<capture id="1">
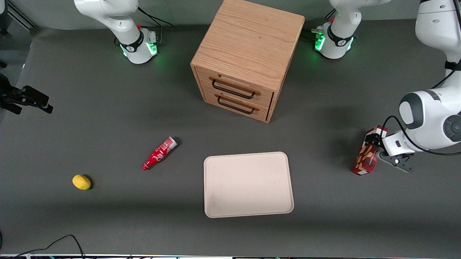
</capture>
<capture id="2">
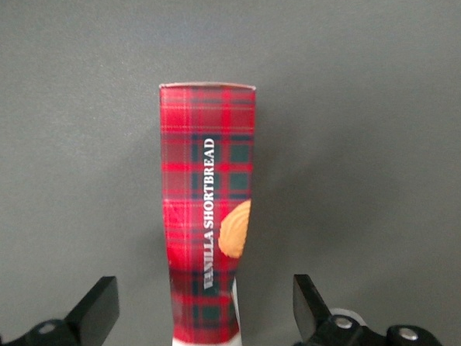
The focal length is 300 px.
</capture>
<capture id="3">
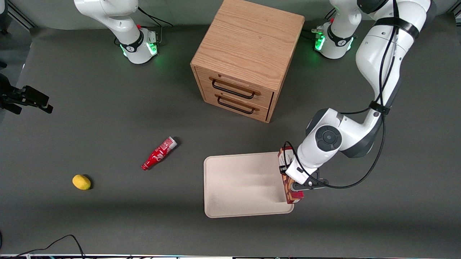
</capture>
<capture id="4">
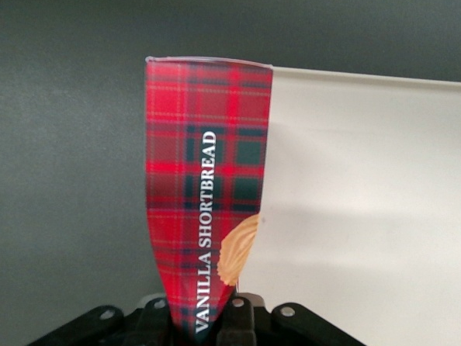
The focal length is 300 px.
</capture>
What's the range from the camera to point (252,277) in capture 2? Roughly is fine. It's 255 mm away.
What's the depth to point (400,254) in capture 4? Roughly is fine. The camera is 283 mm from point (400,254) in capture 4.
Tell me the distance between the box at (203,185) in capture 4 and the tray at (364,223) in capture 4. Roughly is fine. Approximately 219 mm.
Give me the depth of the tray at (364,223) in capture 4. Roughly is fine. It's roughly 278 mm from the lens.
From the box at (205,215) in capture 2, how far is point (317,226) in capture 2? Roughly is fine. About 142 mm apart.
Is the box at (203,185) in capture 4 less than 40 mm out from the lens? No.
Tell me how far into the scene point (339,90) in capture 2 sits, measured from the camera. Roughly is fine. About 234 mm.
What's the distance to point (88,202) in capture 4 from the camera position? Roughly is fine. About 247 mm.
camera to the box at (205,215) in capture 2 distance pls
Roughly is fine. About 140 mm from the camera.
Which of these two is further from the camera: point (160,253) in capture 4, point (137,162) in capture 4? My answer is point (137,162) in capture 4.
